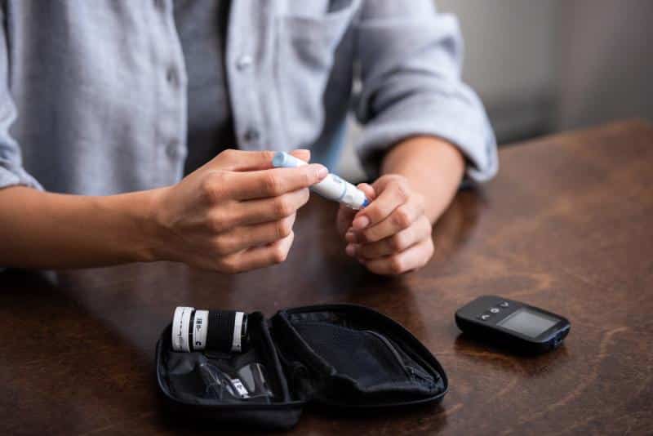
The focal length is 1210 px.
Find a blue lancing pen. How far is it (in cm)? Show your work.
Location: (326, 184)
Edges: (274, 155), (366, 205)
Span in the image = sqrt((366 - 274)^2 + (205 - 155)^2) = 105 px
Real span: about 8.7 cm
Depth = focal length * real span / span in the image = 1210 * 8.7 / 105 = 100.3 cm
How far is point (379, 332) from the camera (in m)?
0.952
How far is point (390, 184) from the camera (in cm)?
108.6
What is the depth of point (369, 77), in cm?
139.0
